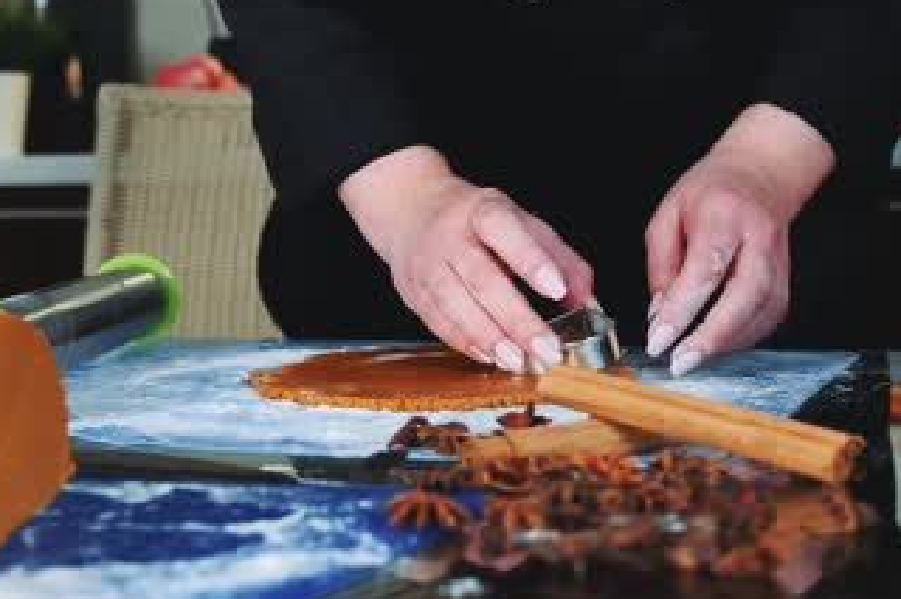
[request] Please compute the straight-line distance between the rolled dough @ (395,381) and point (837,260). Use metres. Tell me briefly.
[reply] Looks like 0.44 m.
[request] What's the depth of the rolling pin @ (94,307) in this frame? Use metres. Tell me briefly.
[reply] It's roughly 1.38 m from the lens.
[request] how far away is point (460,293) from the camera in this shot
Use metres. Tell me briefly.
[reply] About 1.32 m from the camera.
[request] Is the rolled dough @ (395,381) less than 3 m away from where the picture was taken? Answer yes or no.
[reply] Yes.
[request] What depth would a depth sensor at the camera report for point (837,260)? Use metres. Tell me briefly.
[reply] It's 1.61 m away.
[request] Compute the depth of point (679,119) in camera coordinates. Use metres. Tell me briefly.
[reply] It's roughly 1.64 m from the lens.
